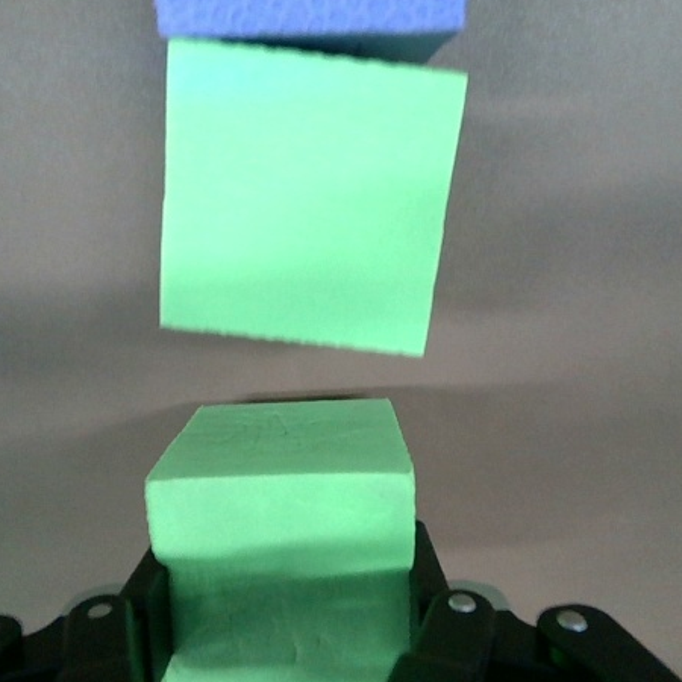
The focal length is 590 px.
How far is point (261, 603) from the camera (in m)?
0.122
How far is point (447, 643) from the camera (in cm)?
9.9
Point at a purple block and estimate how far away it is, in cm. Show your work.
Pixel: (308, 0)
Edges: (156, 13), (466, 13)
Size in the image = 466 − 156 = 310 px
Real size ≈ 6.2 cm
Depth = focal length × real size ÷ size in the image = 590 × 6.2 ÷ 310 = 11.8 cm
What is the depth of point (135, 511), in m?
0.213
